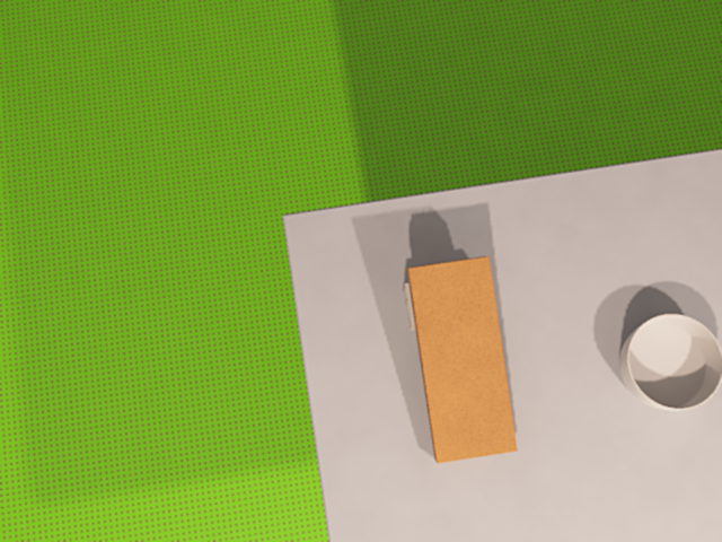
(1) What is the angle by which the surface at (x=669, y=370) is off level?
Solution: about 0°
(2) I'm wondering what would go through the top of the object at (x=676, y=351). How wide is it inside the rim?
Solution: about 3.5 inches
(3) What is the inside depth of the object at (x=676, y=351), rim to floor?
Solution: about 1.3 inches
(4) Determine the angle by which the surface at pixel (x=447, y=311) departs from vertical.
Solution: about 77°
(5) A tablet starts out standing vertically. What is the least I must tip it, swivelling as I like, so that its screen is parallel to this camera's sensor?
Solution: about 78°
